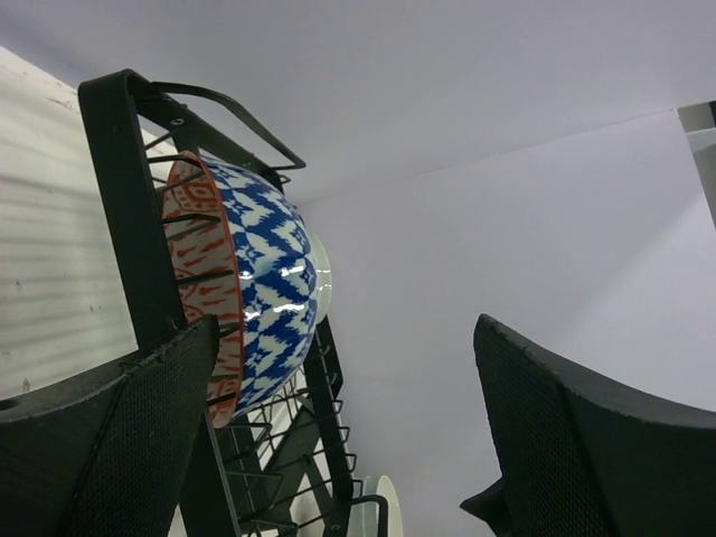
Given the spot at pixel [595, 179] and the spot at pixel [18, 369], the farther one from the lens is the spot at pixel [595, 179].
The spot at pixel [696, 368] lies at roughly 39.4 in from the camera.
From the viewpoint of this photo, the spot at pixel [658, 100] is 34.9 in away.
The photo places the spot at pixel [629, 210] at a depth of 40.3 in.
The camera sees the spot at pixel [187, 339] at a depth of 4.6 in.
